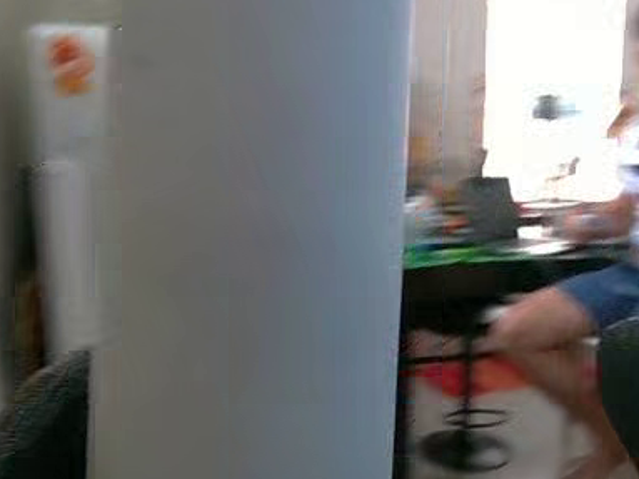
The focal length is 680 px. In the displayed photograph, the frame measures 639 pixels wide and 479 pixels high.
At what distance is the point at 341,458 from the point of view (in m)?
0.06

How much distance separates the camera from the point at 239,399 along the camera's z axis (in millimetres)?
61

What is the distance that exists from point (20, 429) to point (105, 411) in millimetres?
12

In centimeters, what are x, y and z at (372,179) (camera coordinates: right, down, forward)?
(0.5, -0.5, 6.0)

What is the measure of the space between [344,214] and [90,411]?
3.1 cm

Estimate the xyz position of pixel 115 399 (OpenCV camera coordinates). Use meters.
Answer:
(-0.019, 0.015, 0.062)

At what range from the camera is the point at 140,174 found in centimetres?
6.3

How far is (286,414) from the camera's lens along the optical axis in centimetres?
6.2

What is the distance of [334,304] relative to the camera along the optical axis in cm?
6.2

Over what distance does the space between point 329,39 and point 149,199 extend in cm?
2.1

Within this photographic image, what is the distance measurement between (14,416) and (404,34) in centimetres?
5.5

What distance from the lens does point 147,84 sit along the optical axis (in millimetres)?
63

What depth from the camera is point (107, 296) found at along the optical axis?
2.51 inches

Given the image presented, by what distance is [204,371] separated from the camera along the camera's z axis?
0.06m

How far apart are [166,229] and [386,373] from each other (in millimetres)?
24

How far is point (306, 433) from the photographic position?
2.45 inches

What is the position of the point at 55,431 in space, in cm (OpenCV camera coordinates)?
(-2.6, 1.9, 6.8)

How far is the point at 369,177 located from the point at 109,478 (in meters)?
0.04
